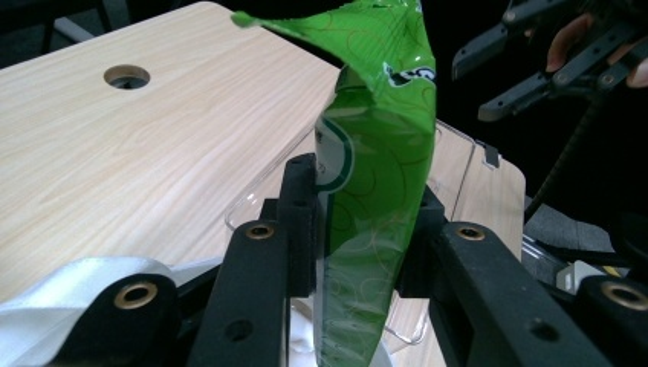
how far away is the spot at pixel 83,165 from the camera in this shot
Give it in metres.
0.310 metres
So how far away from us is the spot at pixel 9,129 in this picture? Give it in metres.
0.313 metres
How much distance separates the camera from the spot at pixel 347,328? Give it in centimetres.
10.0 centimetres
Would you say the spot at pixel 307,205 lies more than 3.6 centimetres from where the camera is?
yes
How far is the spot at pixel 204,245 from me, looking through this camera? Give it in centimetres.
29.5 centimetres
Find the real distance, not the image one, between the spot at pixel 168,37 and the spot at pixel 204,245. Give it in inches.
13.2 inches
